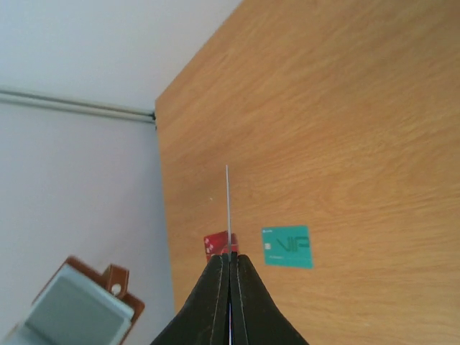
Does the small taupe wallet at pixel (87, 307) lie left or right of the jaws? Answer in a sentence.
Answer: To line up with the small taupe wallet at pixel (87, 307), the gripper must shift left.
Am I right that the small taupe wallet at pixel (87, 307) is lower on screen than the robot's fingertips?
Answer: Yes.
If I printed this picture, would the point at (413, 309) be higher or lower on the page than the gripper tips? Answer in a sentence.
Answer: In the picture, the point at (413, 309) appears lower than the gripper tips.
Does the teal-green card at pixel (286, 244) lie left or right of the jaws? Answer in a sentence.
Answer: To line up with the teal-green card at pixel (286, 244), the gripper must shift right.
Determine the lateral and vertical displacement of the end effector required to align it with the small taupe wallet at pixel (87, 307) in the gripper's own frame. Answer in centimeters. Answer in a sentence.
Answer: The gripper should go 14.1 cm to the left and 17.0 cm down.
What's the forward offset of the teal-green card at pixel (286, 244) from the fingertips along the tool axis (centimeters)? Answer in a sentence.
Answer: Projected onto the approach axis, the distance from the fingertips to the teal-green card at pixel (286, 244) comes to 23.4 cm.
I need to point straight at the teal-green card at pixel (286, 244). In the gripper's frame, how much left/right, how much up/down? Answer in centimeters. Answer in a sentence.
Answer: The gripper should go 7.7 cm to the right and 18.7 cm down.
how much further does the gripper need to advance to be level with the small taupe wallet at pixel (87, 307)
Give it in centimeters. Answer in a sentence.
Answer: The along-axis distance from the fingertips to the small taupe wallet at pixel (87, 307) works out to 11.8 cm.
